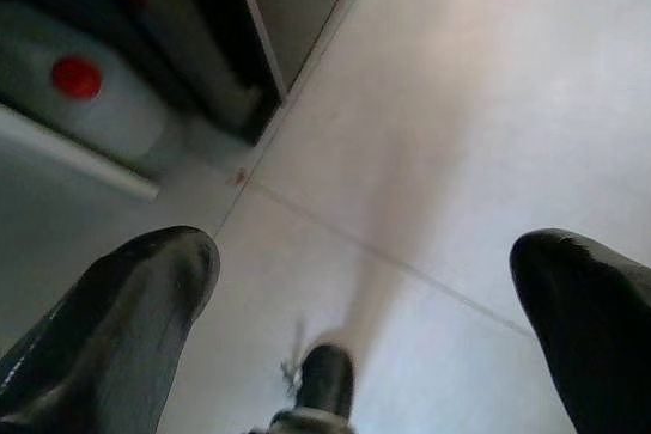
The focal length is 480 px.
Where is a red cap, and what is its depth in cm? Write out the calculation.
Position in the image: (71, 79)
Edges: (65, 94), (89, 60)
Span in the image = sqrt((89 - 65)^2 + (94 - 60)^2) = 42 px
Physical span: about 4.4 cm
Distance from the camera = focal length * physical span / span in the image = 480 * 4.4 / 42 = 50.3 cm
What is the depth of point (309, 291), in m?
0.649
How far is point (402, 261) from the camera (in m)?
0.643
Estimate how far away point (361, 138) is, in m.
0.680
